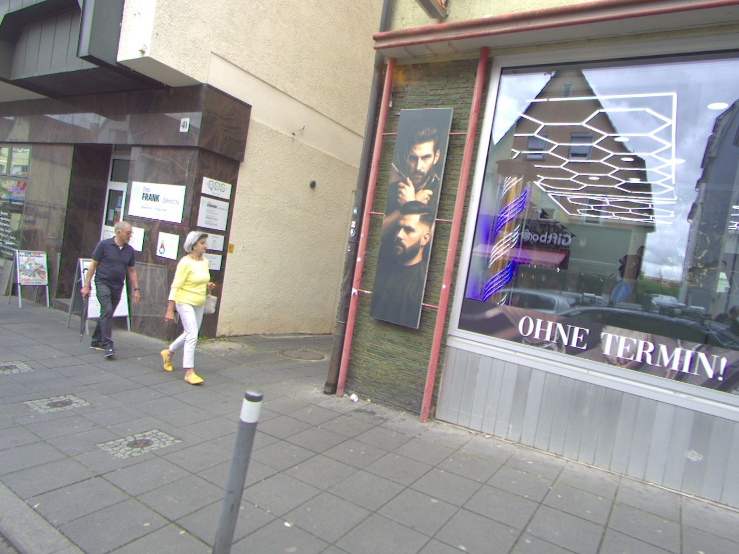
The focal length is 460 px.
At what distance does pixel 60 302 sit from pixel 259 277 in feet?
13.1

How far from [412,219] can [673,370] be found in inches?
102

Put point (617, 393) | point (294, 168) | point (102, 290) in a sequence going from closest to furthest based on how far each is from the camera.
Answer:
point (617, 393)
point (102, 290)
point (294, 168)

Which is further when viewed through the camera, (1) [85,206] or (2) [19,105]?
(2) [19,105]

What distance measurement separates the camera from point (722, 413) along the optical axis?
3134 mm

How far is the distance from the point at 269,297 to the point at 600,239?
8.74 meters

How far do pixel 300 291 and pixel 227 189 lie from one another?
8.14 ft

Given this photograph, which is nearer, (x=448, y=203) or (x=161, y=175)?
(x=448, y=203)

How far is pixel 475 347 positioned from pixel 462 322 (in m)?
0.27

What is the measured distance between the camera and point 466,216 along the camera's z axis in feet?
14.1

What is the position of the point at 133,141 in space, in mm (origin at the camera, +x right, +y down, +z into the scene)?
(-3758, -2080, 7638)

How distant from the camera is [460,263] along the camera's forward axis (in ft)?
14.2

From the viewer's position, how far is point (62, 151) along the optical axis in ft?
30.3

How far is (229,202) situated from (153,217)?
1.19 meters

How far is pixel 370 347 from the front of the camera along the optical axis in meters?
4.89

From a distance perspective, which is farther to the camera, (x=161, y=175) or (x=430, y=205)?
(x=161, y=175)

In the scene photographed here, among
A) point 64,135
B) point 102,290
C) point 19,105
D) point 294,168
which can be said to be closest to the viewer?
point 102,290

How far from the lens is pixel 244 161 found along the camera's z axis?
7441 millimetres

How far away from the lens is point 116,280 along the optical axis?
6.13m

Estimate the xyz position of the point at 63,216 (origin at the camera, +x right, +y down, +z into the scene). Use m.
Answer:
(-5.83, -1.10, 9.14)

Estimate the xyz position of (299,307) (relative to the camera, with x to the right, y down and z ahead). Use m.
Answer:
(-1.37, 0.58, 9.06)

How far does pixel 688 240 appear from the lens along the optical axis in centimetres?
700

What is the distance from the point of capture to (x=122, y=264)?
614 cm
